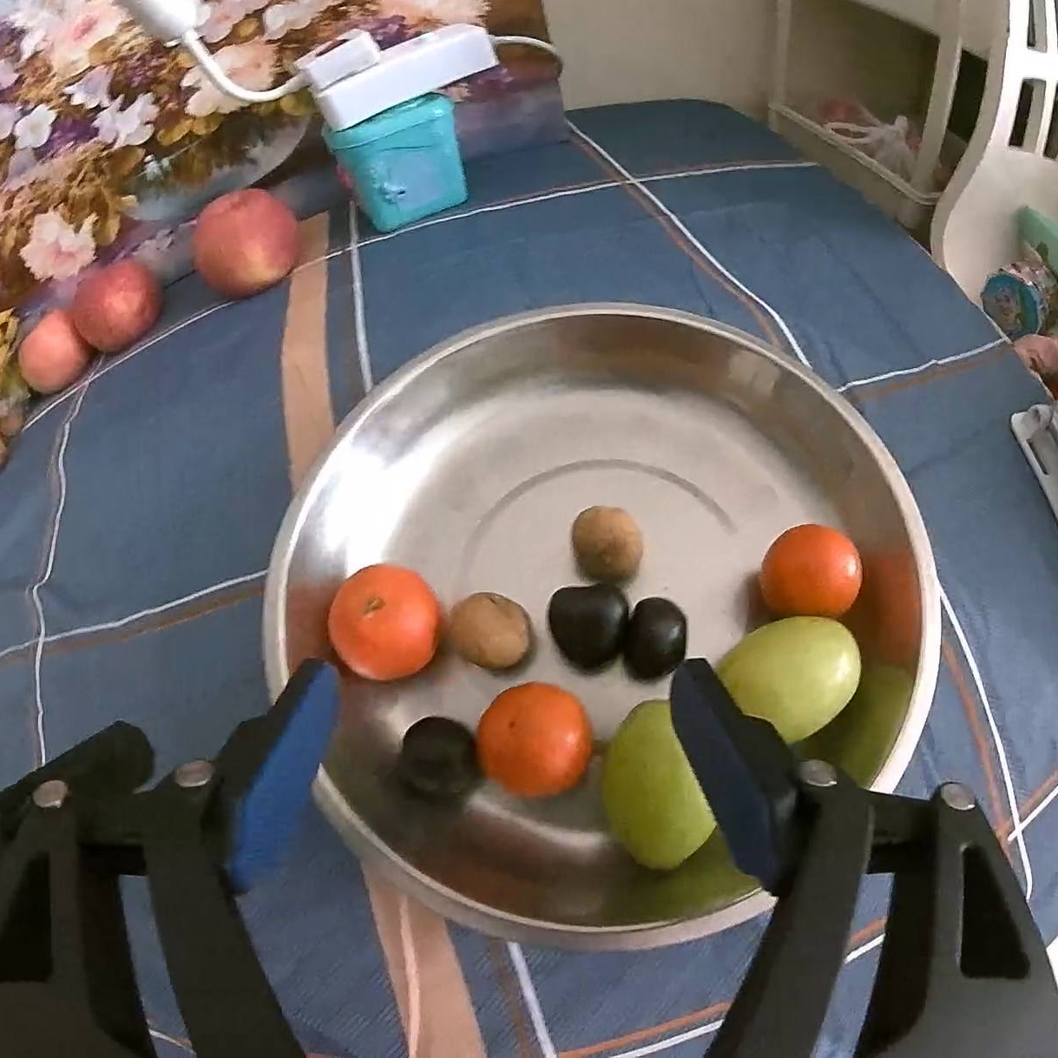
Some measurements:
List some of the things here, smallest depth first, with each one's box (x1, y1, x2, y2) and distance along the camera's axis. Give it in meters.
1. green fruit: [601, 700, 715, 870], 0.135 m
2. green fruit: [797, 664, 914, 787], 0.139 m
3. green fruit: [717, 616, 861, 744], 0.139 m
4. black plum: [397, 716, 483, 804], 0.161 m
5. black plum: [623, 597, 687, 680], 0.166 m
6. black plum: [548, 583, 629, 670], 0.173 m
7. large metal bowl: [265, 304, 939, 949], 0.230 m
8. red apple: [193, 188, 298, 298], 0.288 m
9. teal plastic container: [324, 95, 468, 232], 0.293 m
10. red apple: [69, 258, 161, 353], 0.307 m

